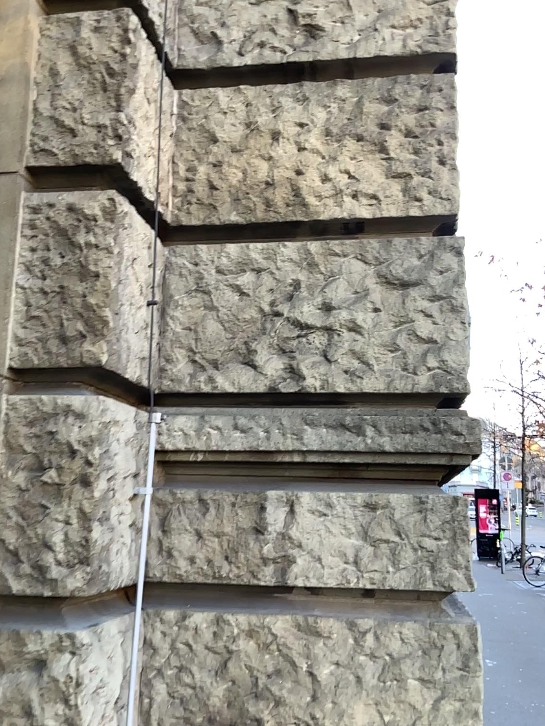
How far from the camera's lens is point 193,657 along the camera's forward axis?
2.01 metres

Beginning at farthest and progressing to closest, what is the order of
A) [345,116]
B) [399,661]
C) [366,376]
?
[345,116] > [366,376] > [399,661]

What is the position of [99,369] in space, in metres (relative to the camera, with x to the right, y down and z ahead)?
(-0.43, 0.02, 1.92)

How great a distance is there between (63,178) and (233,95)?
671mm

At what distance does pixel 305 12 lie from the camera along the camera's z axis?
2.34 m

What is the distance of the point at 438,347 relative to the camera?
81.2 inches

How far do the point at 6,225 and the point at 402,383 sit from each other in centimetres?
110

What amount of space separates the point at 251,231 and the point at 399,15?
0.80 m

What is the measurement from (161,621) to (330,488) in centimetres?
56

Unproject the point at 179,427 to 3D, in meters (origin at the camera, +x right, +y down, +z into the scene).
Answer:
(-0.25, 0.17, 2.10)

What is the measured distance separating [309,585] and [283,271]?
858 mm

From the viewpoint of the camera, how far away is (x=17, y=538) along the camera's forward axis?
1723mm

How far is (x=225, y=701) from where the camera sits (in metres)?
1.98

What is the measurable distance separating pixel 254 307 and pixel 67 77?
0.79 metres

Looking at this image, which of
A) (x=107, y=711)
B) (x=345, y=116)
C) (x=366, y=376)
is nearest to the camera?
(x=107, y=711)

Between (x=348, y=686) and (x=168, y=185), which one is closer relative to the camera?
(x=348, y=686)

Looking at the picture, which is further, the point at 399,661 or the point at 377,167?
the point at 377,167

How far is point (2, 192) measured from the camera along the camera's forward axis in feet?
6.16

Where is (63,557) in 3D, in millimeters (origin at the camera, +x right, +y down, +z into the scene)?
(-463, 430, 1724)

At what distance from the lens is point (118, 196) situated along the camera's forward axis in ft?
6.20

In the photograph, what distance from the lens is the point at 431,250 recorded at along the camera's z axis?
214cm

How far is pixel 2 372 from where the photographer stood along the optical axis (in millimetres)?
1794
